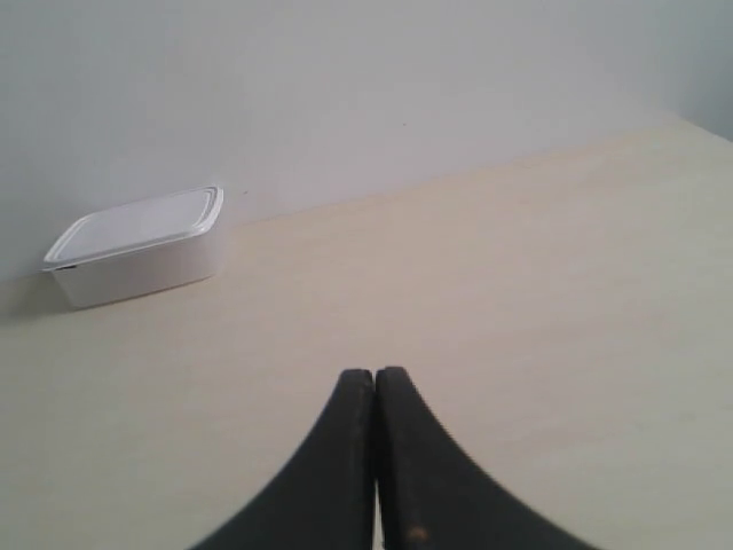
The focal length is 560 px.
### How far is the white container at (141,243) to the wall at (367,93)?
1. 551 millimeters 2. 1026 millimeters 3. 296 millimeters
3. 296 millimeters

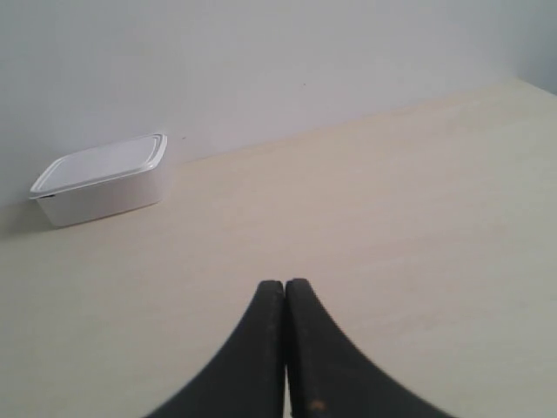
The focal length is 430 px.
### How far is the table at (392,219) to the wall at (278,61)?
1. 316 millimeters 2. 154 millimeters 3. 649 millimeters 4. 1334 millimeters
1. 316 millimeters

